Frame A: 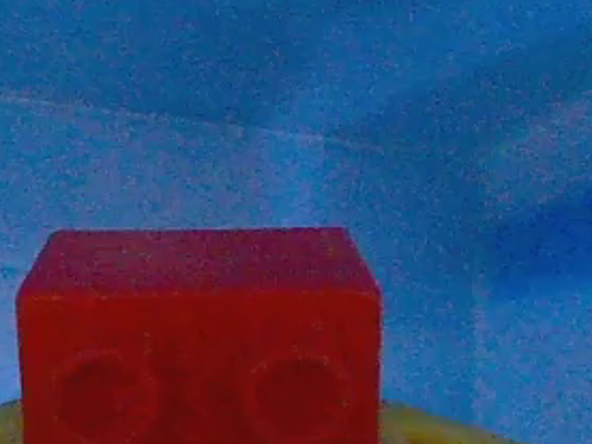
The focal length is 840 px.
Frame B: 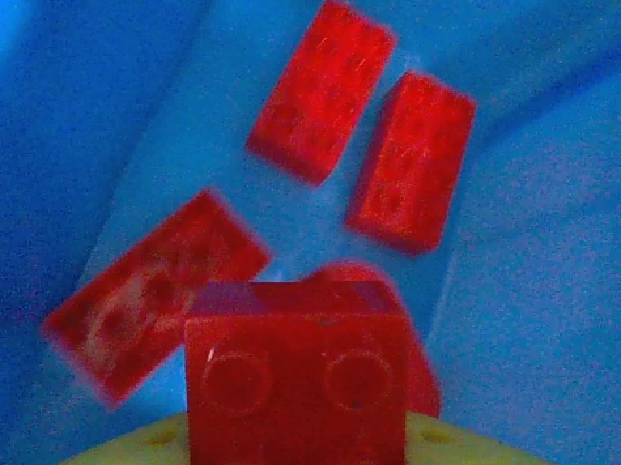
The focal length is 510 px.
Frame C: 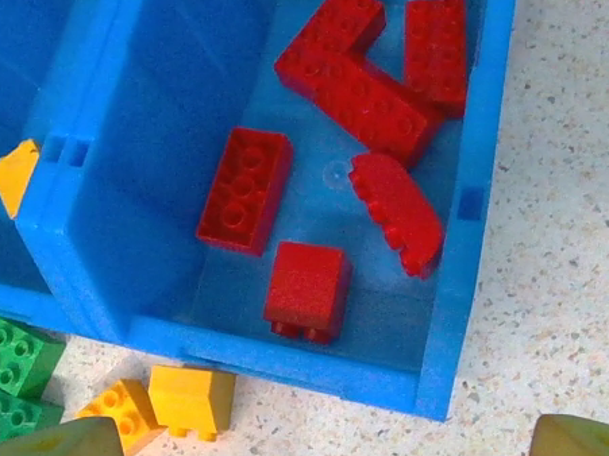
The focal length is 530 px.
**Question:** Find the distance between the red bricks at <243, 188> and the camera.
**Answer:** 282mm

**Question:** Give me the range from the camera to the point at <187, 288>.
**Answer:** 280mm

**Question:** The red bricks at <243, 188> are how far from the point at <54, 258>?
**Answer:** 107mm

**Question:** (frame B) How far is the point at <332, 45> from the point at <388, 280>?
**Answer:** 89mm

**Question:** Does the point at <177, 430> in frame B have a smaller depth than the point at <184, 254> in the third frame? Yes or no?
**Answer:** yes

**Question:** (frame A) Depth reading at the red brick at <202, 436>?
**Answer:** 75mm

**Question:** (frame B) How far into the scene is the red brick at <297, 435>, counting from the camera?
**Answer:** 61mm

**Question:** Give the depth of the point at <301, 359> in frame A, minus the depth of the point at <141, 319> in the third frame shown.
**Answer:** -161mm

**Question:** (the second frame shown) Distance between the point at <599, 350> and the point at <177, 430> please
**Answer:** 98mm

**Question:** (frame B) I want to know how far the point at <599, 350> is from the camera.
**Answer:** 121mm

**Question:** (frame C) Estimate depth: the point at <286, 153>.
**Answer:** 288mm

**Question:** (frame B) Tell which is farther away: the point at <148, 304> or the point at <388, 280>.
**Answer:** the point at <388, 280>

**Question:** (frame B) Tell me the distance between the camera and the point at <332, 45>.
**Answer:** 189mm

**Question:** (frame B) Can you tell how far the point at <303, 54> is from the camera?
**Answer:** 183mm

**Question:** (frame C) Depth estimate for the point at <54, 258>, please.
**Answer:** 202mm

